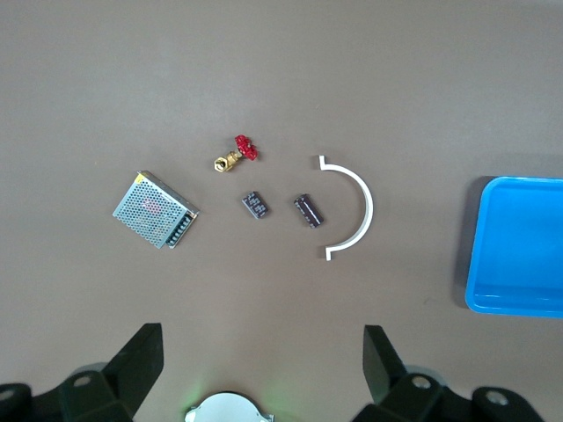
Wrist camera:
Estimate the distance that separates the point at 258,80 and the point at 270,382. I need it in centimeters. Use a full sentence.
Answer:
The vector from the point at 258,80 to the point at 270,382 has a length of 61.9 centimeters.
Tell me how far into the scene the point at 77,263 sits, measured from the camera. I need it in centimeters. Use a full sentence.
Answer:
Seen from the camera, the point at 77,263 lies at a depth of 69.6 centimeters.
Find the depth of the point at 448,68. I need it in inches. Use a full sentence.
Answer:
From the viewpoint of this photo, the point at 448,68 is 23.5 inches away.
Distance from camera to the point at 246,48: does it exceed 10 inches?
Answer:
yes
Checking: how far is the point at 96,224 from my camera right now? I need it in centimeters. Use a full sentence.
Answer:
Seen from the camera, the point at 96,224 lies at a depth of 67.8 centimeters.
